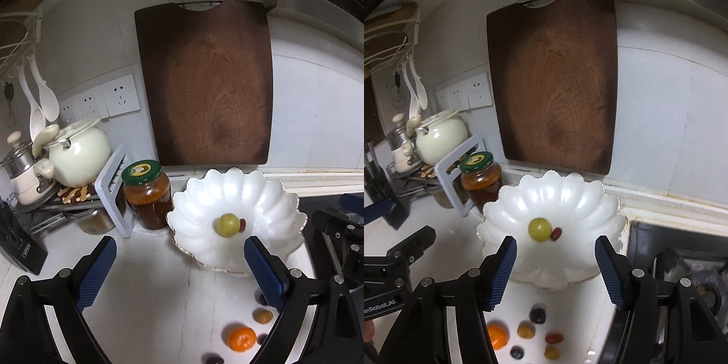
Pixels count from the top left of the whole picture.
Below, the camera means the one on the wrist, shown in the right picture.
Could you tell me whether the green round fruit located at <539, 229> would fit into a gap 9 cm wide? Yes
